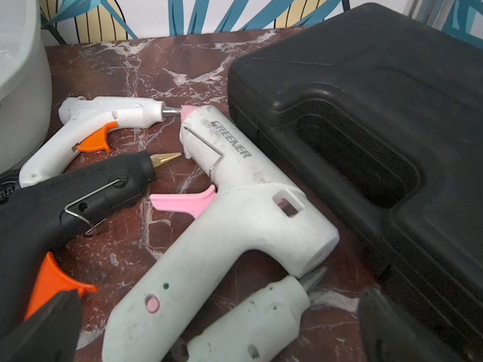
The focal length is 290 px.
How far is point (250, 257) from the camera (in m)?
0.206
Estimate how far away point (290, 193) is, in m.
0.191
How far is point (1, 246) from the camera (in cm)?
18.3
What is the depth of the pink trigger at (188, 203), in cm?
20.9
